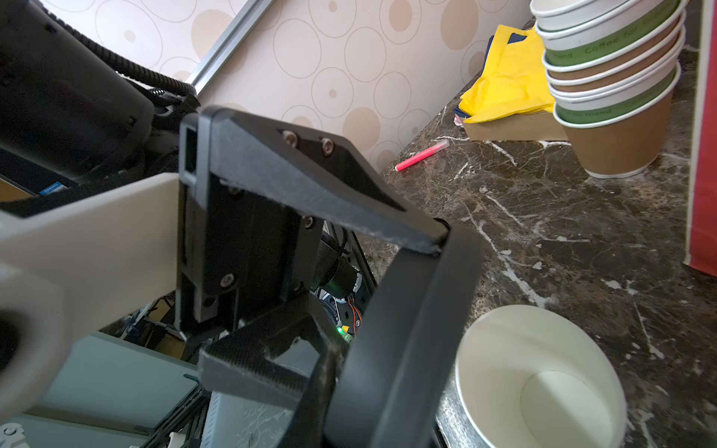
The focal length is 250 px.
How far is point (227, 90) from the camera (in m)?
0.555
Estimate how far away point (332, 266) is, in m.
0.449
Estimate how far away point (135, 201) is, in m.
0.089
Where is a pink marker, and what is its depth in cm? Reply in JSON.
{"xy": [441, 145], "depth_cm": 53.4}
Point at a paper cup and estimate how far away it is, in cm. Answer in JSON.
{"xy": [541, 394], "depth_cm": 22.6}
